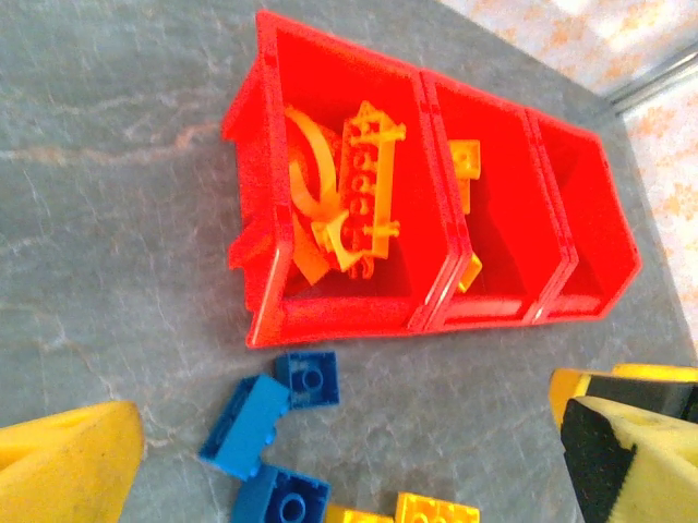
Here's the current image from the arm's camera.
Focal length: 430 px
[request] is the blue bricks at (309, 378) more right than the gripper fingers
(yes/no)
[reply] no
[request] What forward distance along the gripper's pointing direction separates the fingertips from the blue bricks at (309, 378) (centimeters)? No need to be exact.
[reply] 13
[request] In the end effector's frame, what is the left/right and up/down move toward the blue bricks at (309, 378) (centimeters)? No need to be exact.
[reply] left: 2, then down: 10
